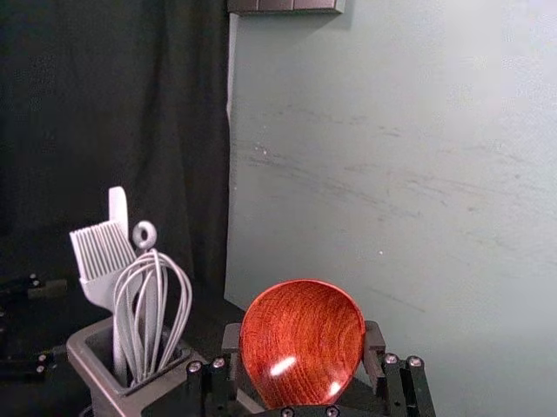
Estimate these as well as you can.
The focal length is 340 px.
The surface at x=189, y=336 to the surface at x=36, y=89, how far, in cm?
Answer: 54.6 cm.
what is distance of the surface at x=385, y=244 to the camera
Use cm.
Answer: 69.2 cm.
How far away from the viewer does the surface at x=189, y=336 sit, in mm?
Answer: 485 mm.
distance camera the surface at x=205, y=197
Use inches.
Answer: 35.3 in.
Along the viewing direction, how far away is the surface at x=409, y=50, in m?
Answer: 0.586 m.
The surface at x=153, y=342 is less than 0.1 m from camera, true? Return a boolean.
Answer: False
